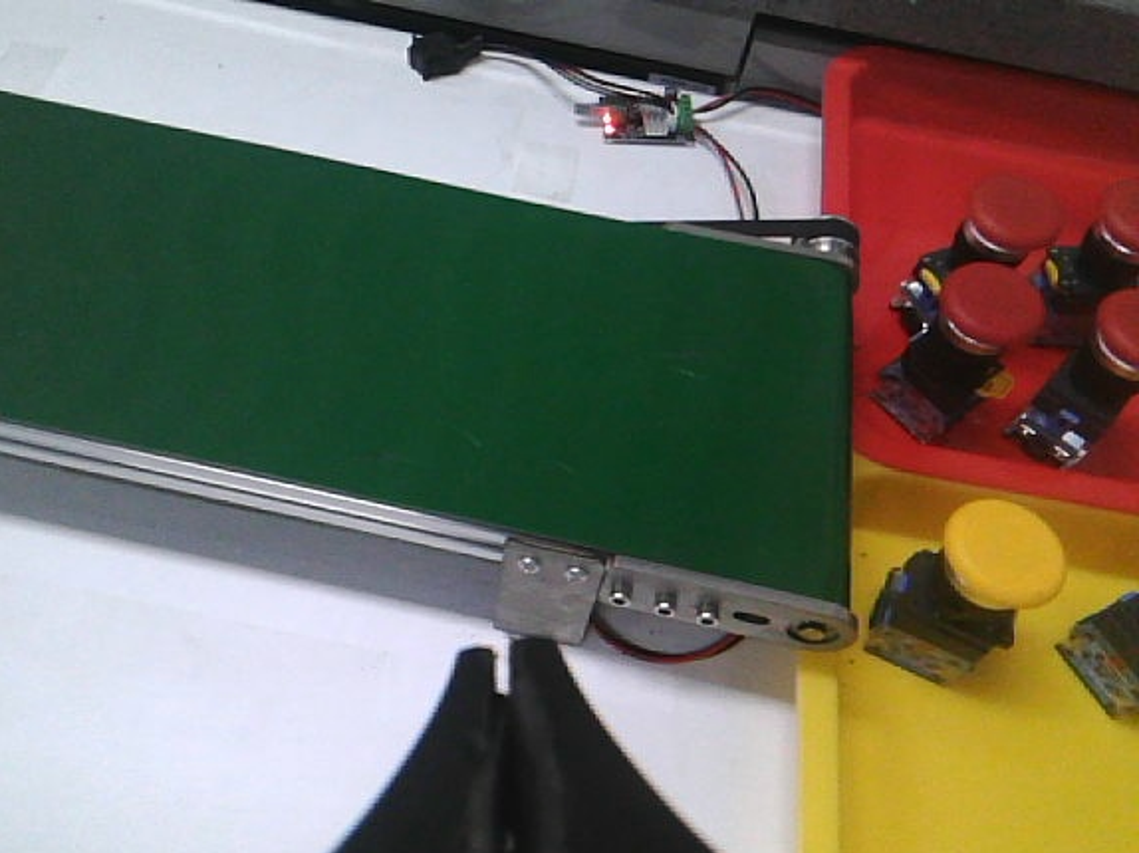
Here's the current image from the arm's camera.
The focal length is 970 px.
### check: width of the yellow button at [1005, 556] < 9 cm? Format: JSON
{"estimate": true}

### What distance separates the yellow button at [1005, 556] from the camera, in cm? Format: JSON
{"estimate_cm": 30.9}

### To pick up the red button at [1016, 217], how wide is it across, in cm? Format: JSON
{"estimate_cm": 3.5}

